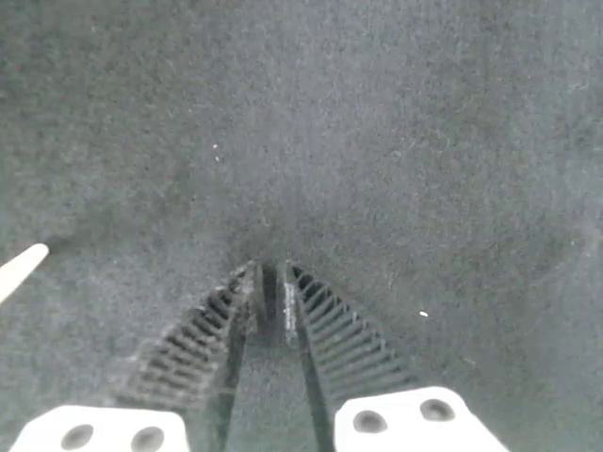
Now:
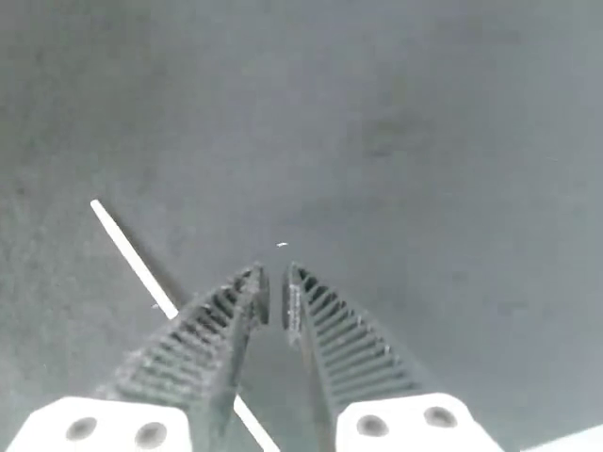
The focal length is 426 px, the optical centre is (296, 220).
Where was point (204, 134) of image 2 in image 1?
[322, 94]
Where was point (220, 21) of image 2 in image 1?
out of view
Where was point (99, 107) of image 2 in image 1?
[125, 17]
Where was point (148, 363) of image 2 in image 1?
on the gripper
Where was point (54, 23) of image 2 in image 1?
out of view
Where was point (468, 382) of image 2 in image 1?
out of view
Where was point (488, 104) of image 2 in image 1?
out of view
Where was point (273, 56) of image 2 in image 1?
out of view
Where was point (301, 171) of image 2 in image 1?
[490, 186]
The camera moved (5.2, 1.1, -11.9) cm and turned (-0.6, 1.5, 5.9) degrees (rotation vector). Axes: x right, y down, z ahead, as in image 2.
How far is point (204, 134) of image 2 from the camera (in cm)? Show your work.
In image 1: (322, 94)
Lens distortion: small
Corrected for the turn = (322, 94) rotated by (0.6, -1.5, -5.9) degrees = (298, 88)
Shift in x = 298 - 204 = 94 px
Pixels from centre = 298 - 296 = 2 px
Depth = (focal length * move right - pixels from centre * move ahead) / shift = (426 * 5.2 - 2 * (-11.9)) / 94 = (2215.2 - (-23.8)) / 94 = 2239 / 94 = 23.8 cm
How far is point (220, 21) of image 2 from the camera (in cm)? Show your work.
In image 1: out of view, so can't triangulate
Estimated depth ~ 23.8 cm
